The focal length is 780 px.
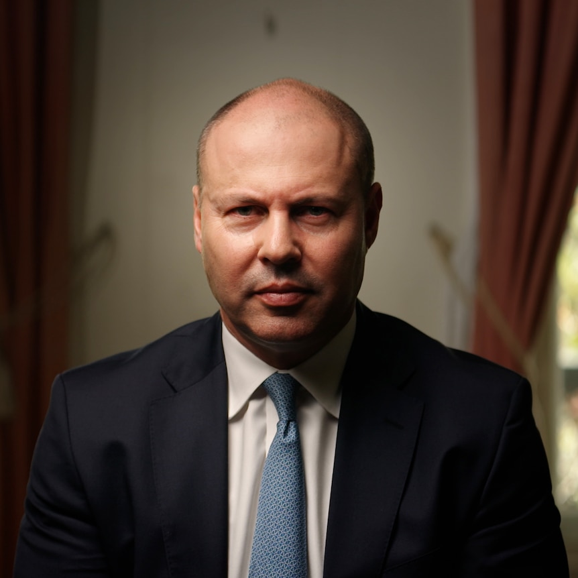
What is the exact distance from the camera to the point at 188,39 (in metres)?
2.85

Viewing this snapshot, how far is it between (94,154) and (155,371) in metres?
1.65

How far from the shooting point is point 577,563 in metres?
2.91

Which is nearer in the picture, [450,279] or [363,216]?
[363,216]

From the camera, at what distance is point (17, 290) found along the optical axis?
2.78m

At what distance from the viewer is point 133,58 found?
2861mm

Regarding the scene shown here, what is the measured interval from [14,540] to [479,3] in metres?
2.54

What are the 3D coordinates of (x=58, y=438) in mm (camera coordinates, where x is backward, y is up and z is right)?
(-1389, -268, -412)

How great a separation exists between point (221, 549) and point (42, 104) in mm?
1989

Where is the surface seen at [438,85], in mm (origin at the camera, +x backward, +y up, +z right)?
(-2865, 751, 551)

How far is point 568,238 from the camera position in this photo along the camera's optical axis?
9.84 ft

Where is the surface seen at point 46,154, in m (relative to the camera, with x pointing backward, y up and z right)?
(-2.75, 0.48, -0.86)

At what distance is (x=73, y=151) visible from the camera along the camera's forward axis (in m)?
2.88

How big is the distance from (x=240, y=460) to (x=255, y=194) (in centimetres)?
47

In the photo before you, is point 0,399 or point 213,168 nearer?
point 213,168

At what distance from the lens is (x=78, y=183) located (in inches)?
114

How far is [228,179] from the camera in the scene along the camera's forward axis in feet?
4.06

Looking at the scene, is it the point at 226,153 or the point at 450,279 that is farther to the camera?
the point at 450,279

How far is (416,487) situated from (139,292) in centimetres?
180

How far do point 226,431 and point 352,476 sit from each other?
229 mm

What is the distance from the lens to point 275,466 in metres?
1.31
